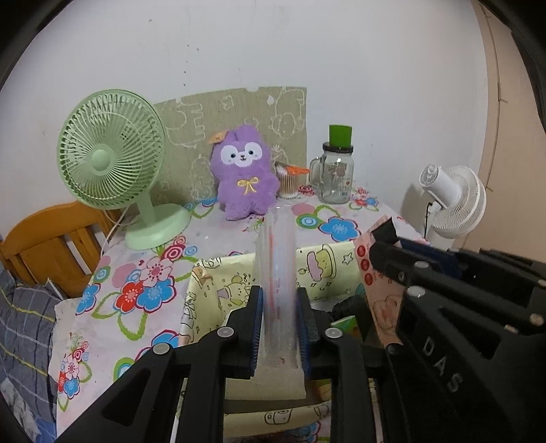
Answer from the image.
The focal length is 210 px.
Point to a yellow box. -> (218, 273)
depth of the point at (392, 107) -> 0.496 meters.
